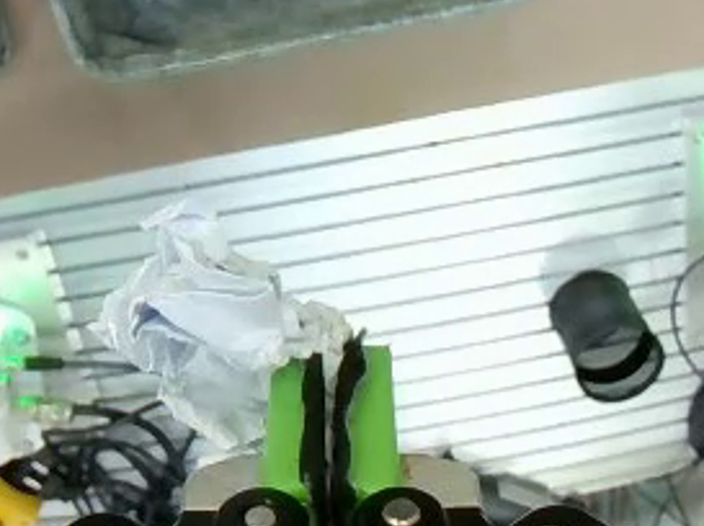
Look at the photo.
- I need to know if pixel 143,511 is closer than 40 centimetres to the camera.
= nope
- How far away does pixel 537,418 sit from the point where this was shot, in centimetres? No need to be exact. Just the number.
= 94
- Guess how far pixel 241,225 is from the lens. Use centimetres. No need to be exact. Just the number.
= 81
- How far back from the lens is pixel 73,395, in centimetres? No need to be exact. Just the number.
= 86
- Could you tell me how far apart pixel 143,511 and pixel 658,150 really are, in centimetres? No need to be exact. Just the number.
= 62
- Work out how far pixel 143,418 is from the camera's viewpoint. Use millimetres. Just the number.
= 886
